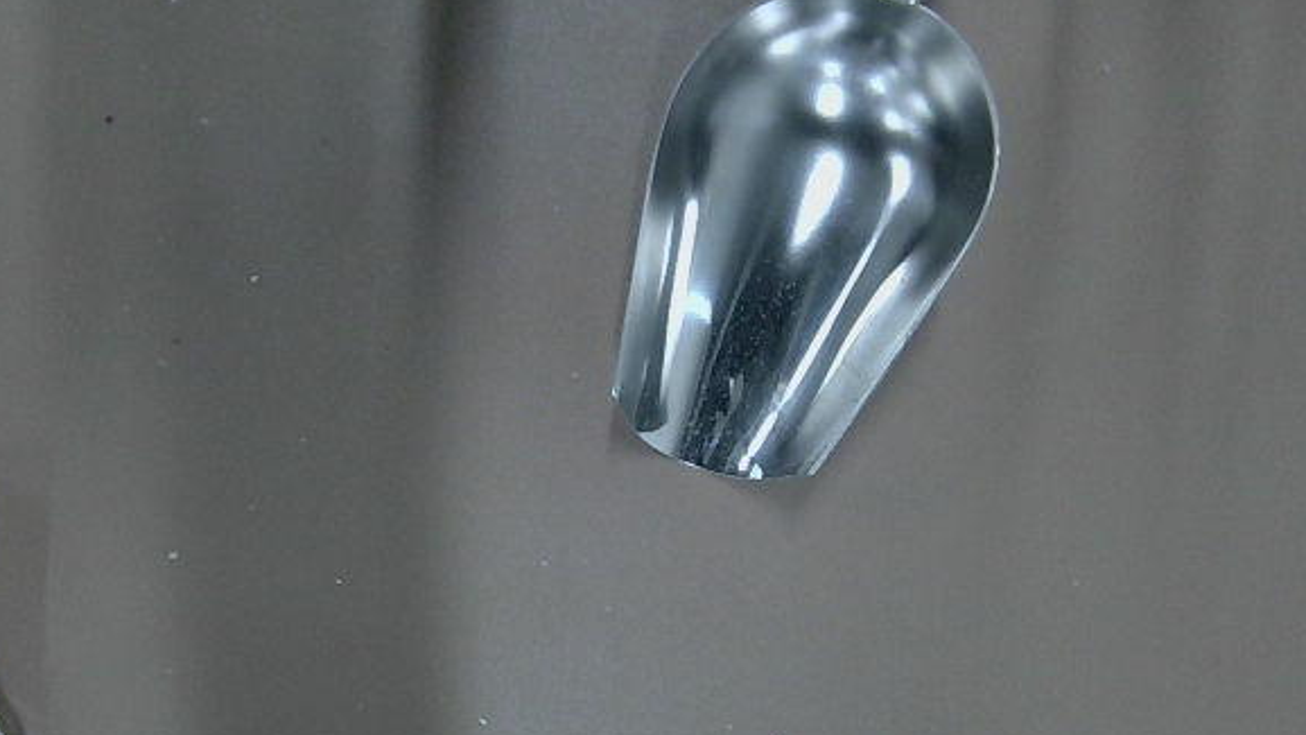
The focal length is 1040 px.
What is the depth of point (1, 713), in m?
0.351
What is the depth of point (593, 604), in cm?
35.0
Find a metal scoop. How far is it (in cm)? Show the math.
Pixel: (821, 184)
Edge pixels: (654, 169), (964, 247)
Size in pixels = √((964 - 654)² + (247 - 169)²) = 320 px
Physical size ≈ 9.3 cm
Depth = focal length × physical size / size in pixels = 1040 × 9.3 / 320 = 30.2 cm
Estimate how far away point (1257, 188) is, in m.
0.339
